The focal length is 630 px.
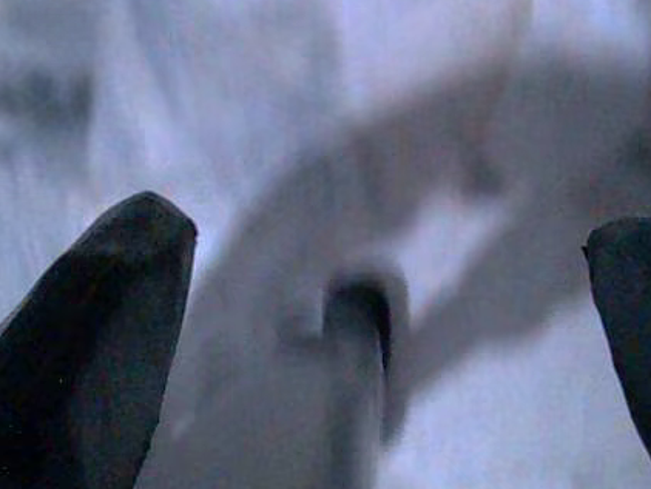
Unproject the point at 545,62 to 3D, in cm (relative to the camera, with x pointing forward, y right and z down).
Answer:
(58.6, 20.9, -17.3)

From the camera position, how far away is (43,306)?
7.1cm

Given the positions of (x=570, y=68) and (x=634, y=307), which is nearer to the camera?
(x=634, y=307)

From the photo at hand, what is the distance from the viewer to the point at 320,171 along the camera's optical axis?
0.61 meters

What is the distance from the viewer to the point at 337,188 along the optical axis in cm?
61.4

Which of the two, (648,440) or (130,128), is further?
(130,128)

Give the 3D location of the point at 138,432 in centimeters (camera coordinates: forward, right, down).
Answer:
(8.1, -2.4, 2.4)

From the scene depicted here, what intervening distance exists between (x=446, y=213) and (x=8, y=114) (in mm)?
461

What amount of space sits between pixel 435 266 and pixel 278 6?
0.30m

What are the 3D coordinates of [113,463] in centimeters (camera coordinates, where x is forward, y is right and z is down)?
(7.5, -2.5, 2.6)

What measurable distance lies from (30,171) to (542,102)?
1.699ft

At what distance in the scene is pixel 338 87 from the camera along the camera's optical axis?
2.001 ft

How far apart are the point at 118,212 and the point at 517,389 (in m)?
0.57

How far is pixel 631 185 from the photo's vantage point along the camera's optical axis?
581 millimetres

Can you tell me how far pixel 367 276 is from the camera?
2.013ft

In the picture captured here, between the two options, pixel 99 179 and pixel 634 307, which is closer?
pixel 634 307

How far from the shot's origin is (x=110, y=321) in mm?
72

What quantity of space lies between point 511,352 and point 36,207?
498mm

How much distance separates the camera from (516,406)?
60.1cm

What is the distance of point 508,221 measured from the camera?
59.6cm

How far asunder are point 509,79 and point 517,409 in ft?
1.03
